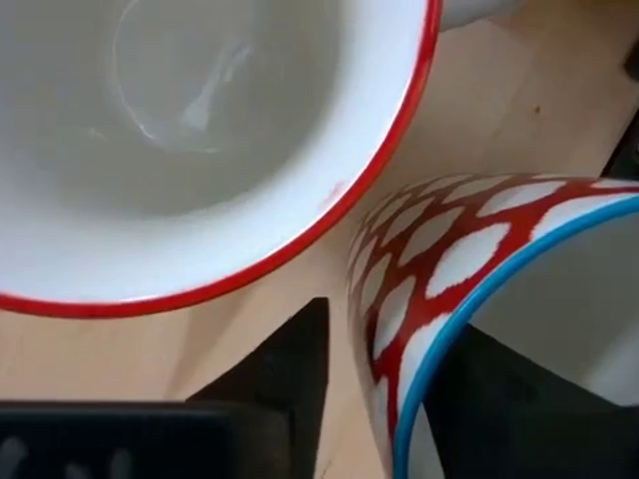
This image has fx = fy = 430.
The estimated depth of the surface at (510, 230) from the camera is 69 mm.
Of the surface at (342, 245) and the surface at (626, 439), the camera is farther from the surface at (342, 245).
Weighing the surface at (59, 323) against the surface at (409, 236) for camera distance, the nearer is the surface at (409, 236).
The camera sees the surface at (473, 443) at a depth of 70 mm.
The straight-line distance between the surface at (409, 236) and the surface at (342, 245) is 68 mm.
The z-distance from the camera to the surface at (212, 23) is 142 mm.
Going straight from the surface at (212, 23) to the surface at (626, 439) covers 151 mm.
